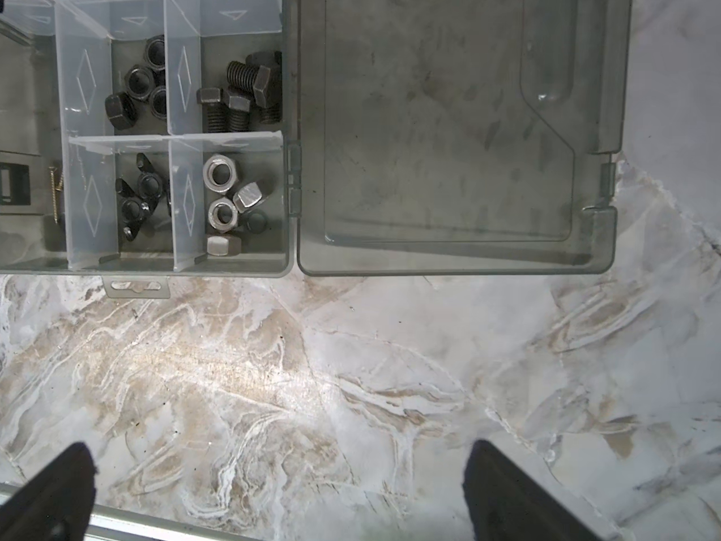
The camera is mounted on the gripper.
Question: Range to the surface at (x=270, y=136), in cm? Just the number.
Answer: 19.9

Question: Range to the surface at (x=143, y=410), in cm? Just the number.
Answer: 27.2

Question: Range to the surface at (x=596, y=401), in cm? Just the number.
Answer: 30.5

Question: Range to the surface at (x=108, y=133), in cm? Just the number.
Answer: 23.0

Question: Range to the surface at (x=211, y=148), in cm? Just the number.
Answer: 22.8

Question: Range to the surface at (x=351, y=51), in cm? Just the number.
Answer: 25.2

